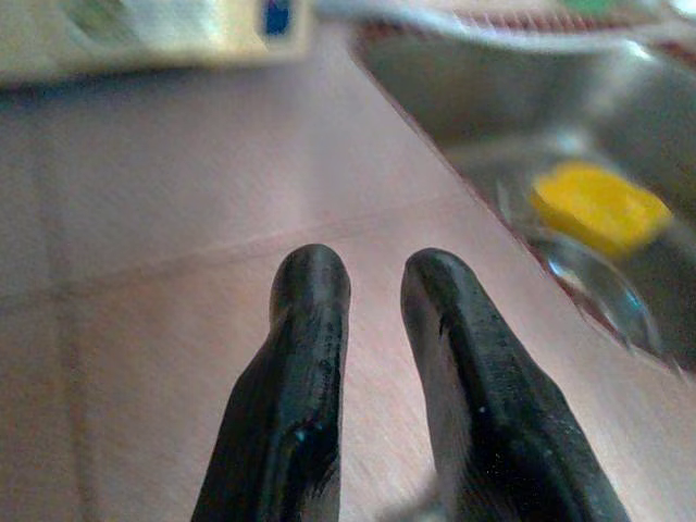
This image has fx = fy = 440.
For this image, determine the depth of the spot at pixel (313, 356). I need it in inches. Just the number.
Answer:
2.6
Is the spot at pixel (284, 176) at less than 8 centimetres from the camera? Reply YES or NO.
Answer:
NO
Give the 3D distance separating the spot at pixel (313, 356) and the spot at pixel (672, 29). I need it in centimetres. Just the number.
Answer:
63.9
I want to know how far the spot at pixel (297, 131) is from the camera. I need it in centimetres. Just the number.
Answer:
22.2
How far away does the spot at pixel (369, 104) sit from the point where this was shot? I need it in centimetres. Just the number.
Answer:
25.4
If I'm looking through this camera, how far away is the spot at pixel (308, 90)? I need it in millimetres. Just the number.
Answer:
247
